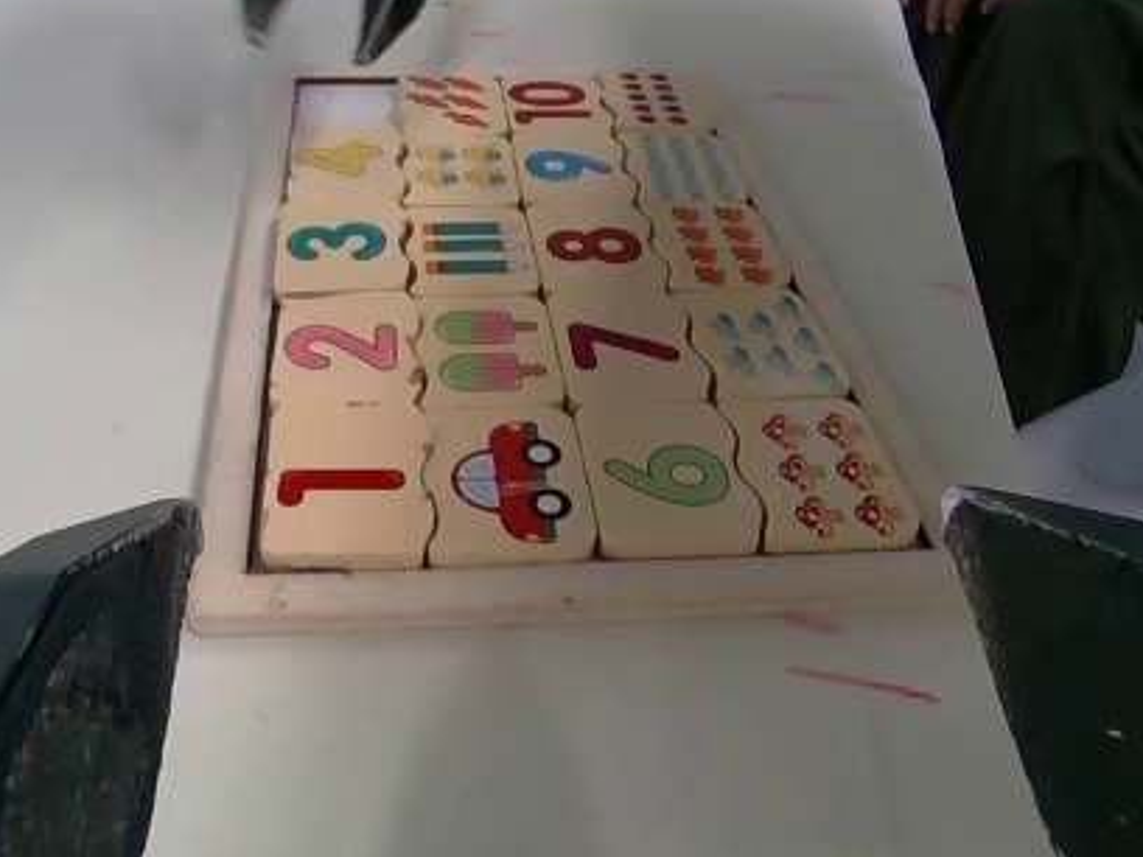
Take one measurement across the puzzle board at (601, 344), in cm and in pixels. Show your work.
Physical size ≈ 13.0 cm
Edge pixels: (222, 356), (858, 336)
Size in pixels = √((858 − 222)² + (356 − 336)²) = 636 px
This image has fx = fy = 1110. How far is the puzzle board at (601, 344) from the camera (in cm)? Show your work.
Depth = focal length × physical size ÷ size in pixels = 1110 × 13.0 ÷ 636 = 22.7 cm
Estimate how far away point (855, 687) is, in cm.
16.6
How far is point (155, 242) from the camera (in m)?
0.250
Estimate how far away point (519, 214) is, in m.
0.257
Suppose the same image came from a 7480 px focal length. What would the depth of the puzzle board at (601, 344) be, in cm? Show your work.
Depth = focal length × physical size ÷ size in pixels = 7480 × 13.0 ÷ 636 = 152.9 cm
